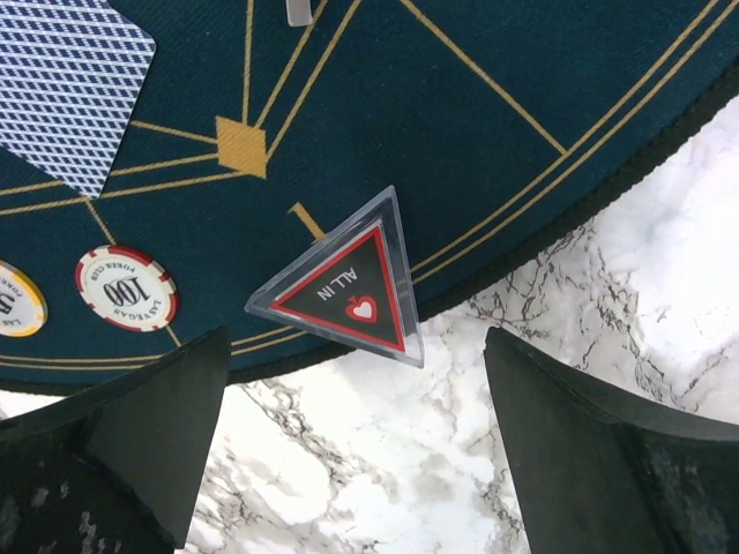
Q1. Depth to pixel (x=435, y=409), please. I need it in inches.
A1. Roughly 8.3 inches

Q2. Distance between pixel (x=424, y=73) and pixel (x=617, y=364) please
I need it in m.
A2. Roughly 0.141 meters

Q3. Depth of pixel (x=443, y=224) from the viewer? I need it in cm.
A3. Roughly 15.4 centimeters

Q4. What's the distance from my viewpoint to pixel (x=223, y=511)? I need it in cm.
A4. Roughly 28.1 centimeters

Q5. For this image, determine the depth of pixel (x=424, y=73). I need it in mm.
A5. Roughly 128 millimeters

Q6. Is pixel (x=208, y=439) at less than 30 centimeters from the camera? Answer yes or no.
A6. Yes

